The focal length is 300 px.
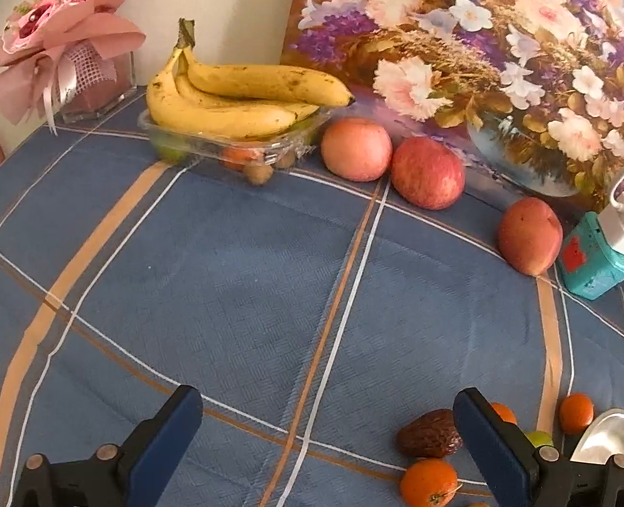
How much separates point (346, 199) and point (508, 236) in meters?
0.169

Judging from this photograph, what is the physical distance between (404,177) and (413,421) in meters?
0.219

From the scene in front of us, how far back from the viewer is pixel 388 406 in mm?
178

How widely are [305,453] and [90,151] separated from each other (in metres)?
0.422

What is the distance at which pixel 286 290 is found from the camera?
0.221m

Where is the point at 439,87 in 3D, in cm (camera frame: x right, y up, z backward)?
(13.2, 18.4, -27.1)

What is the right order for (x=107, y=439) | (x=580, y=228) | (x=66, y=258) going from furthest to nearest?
(x=580, y=228), (x=66, y=258), (x=107, y=439)

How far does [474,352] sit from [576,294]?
0.210m

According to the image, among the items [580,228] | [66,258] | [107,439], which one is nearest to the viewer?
[107,439]

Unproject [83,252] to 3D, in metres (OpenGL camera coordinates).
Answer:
(-0.206, 0.009, -0.218)

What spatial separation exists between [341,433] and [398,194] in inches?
9.32

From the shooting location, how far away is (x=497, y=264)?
0.266 metres

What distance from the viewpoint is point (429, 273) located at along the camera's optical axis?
244 mm

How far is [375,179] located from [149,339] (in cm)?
26.2

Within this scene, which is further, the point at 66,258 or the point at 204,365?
the point at 66,258

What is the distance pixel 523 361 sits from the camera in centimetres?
20.2

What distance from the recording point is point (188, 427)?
81 mm

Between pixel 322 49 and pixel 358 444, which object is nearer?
pixel 358 444

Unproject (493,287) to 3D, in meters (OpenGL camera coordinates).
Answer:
(0.170, -0.027, -0.246)

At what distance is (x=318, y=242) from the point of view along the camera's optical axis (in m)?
0.250

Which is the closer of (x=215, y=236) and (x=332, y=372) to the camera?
(x=332, y=372)

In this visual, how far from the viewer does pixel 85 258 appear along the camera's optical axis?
0.704 ft

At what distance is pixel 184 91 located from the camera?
273mm
